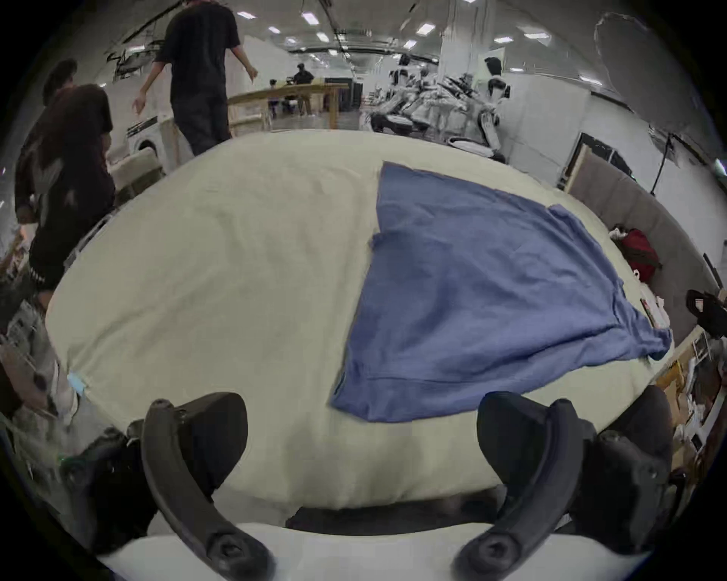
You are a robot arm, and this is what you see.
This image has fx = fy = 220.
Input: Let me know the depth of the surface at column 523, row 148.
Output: 204.4 cm
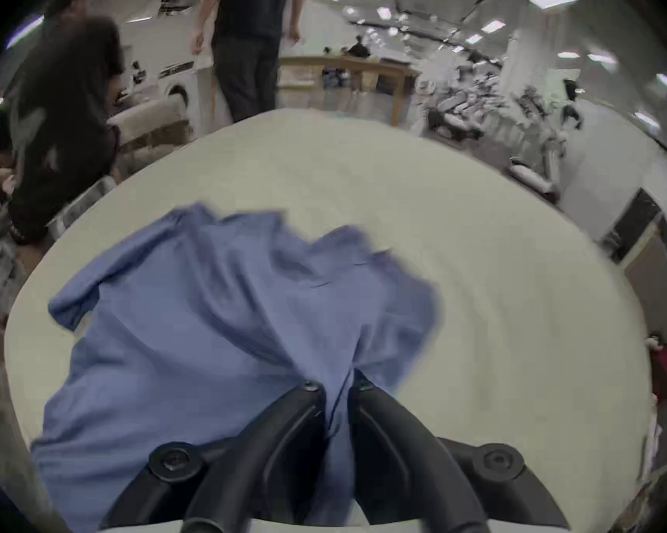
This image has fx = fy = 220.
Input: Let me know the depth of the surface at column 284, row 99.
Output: 241.3 cm
